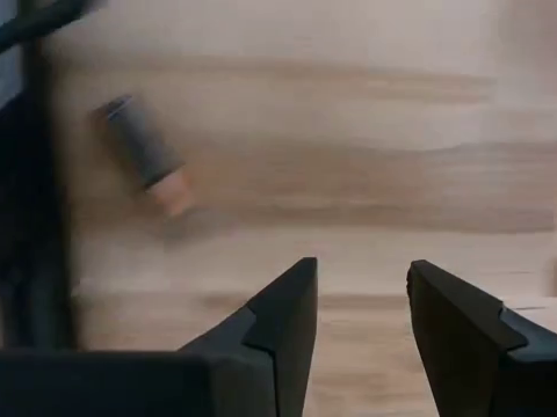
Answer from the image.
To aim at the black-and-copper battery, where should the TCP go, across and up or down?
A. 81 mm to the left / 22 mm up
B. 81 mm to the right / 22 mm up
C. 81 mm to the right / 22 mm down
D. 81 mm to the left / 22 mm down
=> A.
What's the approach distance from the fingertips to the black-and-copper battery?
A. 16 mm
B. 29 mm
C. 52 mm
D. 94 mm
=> C.
